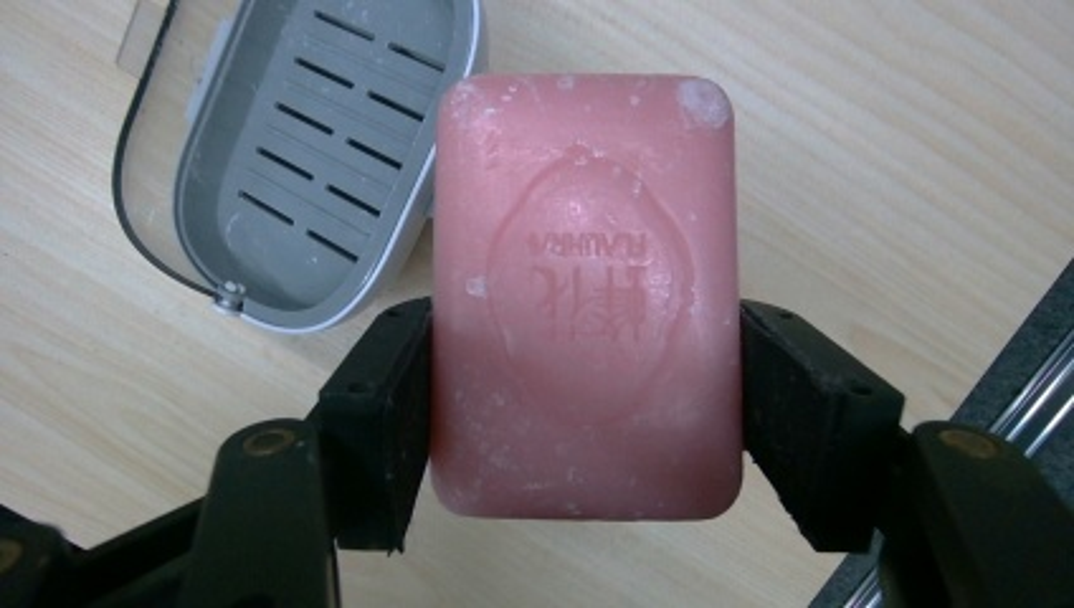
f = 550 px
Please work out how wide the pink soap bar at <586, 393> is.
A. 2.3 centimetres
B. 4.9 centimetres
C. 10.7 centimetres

B

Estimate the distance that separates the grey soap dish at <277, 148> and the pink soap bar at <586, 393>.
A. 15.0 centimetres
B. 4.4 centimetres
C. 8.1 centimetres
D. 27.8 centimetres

A

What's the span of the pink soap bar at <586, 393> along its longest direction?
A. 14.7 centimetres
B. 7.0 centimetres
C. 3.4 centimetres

B

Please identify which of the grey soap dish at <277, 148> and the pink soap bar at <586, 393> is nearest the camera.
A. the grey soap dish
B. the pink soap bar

B

